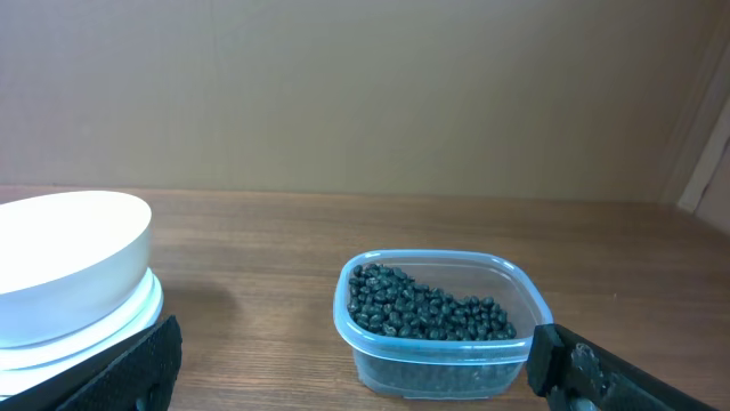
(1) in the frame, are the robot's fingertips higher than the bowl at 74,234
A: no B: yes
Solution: A
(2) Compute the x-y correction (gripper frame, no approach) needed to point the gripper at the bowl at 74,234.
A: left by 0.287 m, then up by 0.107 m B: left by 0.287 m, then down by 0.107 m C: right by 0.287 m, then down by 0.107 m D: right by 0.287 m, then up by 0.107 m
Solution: B
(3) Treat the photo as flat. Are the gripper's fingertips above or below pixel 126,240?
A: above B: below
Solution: B
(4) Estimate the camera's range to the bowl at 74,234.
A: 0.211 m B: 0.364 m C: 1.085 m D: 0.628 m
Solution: B
